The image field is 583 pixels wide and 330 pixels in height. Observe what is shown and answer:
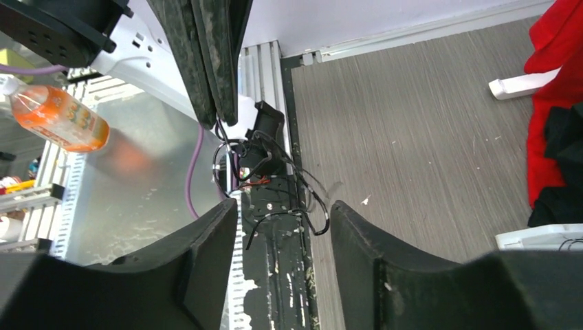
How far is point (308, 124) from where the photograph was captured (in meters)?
0.582

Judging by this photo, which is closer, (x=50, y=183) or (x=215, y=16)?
(x=215, y=16)

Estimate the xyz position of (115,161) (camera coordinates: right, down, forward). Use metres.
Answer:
(-0.375, -0.015, 0.644)

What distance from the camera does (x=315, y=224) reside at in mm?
499

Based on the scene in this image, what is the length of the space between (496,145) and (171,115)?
0.637 m

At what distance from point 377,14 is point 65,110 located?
66.7 cm

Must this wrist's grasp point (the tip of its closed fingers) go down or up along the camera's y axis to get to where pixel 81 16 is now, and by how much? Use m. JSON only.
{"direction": "up", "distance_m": 0.160}

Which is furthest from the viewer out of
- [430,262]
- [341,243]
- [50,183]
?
[50,183]

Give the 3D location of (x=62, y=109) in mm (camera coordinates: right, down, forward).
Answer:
(-426, -112, 557)

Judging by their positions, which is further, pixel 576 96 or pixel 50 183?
pixel 50 183

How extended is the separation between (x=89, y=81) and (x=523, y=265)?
956mm

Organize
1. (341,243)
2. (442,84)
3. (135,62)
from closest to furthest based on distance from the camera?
(341,243) → (135,62) → (442,84)

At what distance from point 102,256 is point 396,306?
0.638m

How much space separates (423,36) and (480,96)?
0.185 m

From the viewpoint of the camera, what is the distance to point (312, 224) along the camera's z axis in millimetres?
501

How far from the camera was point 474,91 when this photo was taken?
53.6 cm

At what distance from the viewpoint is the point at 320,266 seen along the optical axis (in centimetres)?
47.1

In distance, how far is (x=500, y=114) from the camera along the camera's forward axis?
0.508 m

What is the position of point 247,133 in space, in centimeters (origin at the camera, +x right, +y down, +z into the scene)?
(-5.6, -5.0, 41.7)

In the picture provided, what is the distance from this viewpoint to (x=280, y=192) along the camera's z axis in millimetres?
529

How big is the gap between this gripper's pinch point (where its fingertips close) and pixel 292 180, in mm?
390

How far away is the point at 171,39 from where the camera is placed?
0.091 meters

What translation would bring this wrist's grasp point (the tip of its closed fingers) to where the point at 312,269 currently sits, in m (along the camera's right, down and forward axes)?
(0.042, 0.142, 0.324)

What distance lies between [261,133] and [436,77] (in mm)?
371

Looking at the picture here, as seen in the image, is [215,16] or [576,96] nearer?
[215,16]

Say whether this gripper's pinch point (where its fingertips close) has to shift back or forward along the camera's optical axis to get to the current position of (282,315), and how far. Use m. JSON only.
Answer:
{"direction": "forward", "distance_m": 0.302}

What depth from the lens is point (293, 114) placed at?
1.975 feet
